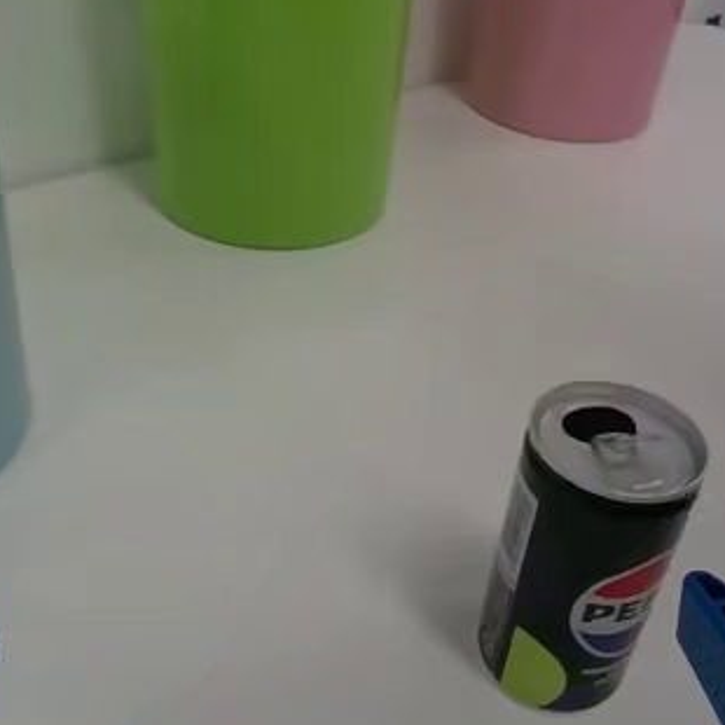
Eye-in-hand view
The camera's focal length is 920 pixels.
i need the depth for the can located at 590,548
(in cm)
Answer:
26.3 cm
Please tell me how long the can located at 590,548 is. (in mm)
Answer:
112 mm
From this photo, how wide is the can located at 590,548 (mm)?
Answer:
50 mm
